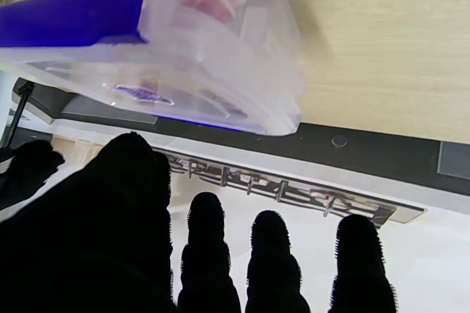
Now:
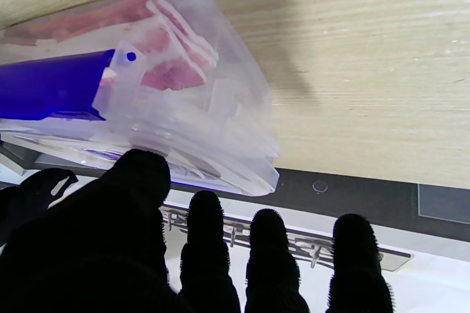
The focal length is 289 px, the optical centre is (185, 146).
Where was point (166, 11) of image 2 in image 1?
out of view
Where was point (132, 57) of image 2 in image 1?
out of view
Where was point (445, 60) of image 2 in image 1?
out of view
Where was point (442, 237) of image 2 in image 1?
[459, 195]
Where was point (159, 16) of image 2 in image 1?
out of view
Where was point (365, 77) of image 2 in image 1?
[399, 15]
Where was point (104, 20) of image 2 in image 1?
out of view
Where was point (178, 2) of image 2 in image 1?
out of view
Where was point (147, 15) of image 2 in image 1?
out of view
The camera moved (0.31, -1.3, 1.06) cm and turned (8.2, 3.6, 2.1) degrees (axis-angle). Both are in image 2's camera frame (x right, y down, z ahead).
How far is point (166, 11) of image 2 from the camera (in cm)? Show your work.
Same point in image 1: out of view, so can't triangulate
Depth by eye ≈ 12.2 cm
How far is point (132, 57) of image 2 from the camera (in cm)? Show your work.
Same point in image 1: out of view, so can't triangulate
Depth by eye ≈ 10.8 cm
